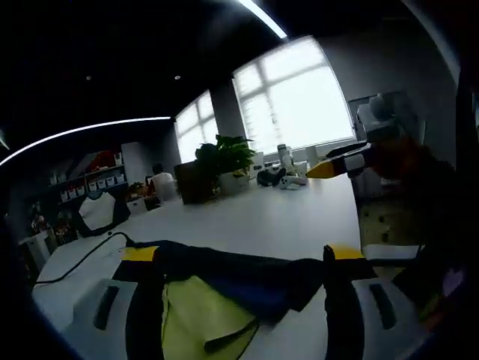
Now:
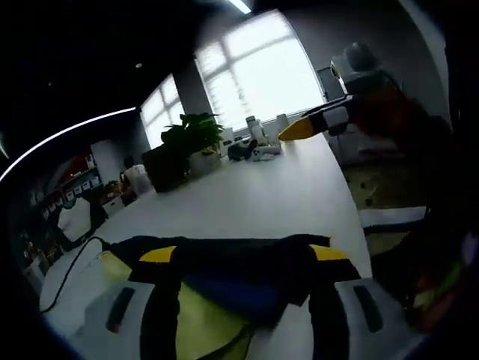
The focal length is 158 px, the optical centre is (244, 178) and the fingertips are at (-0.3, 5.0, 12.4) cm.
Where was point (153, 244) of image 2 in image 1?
[178, 250]
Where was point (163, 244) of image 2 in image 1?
[188, 252]
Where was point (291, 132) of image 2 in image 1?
[316, 171]
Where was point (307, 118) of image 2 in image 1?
[330, 161]
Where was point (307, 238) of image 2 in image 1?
[315, 261]
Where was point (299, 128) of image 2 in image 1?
[322, 169]
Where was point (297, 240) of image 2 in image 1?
[307, 263]
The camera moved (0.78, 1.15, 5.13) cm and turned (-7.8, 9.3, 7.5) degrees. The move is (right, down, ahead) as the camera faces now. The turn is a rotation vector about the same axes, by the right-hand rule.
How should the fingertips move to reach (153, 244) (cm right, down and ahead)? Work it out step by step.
In image 1: (178, 250)
Lens distortion: too large to triangulate
Estimated depth ≈ 26.2 cm
Right of the camera ≈ -18.9 cm
Down from the camera ≈ 13.7 cm
Offset = (right, down, depth) - fingertips = (-18.9, 13.7, 26.2) - (-0.3, 5.0, 12.4) = (-18.6, 8.7, 13.8) cm
Between the fingers? no
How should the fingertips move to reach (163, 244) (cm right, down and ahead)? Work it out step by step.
In image 1: (188, 252)
Lens distortion: too large to triangulate
Estimated depth ≈ 25.4 cm
Right of the camera ≈ -15.7 cm
Down from the camera ≈ 12.8 cm
Offset = (right, down, depth) - fingertips = (-15.7, 12.8, 25.4) - (-0.3, 5.0, 12.4) = (-15.4, 7.8, 13.0) cm
Between the fingers? no
